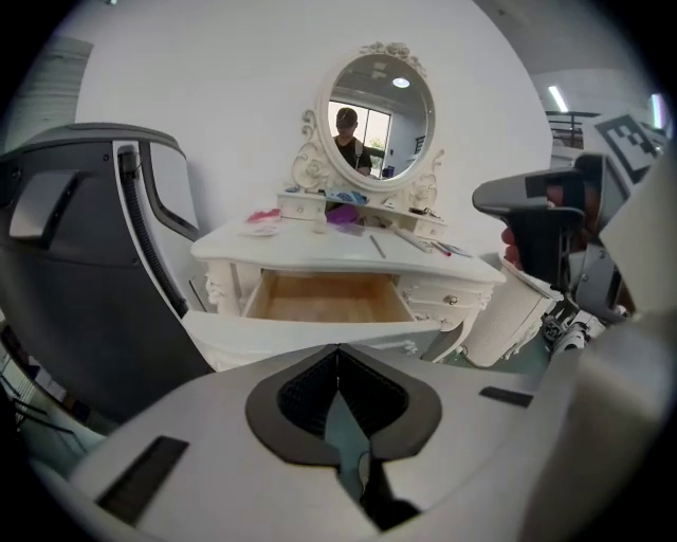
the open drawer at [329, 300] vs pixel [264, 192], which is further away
Pixel [264, 192]
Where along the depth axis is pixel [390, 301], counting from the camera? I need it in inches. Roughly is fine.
14 inches
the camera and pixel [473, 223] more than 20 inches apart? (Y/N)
Y
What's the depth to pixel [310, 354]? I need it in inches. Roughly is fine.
4 inches
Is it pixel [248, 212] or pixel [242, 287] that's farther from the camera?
Pixel [248, 212]
